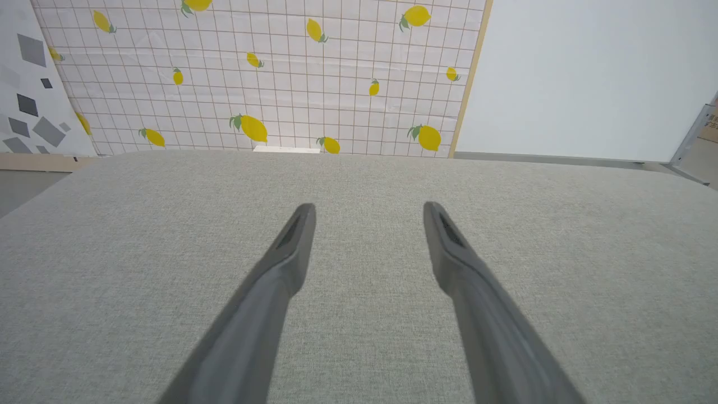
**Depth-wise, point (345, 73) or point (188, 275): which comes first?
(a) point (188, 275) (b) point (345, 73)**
a

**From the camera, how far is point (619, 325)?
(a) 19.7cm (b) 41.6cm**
a

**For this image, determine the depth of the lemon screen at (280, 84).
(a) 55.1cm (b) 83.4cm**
b

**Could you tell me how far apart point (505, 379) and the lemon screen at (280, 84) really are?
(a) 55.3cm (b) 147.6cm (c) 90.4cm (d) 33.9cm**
c

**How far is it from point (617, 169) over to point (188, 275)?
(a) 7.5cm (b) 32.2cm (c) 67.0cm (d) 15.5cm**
c

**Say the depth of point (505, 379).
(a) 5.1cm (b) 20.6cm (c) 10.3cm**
a

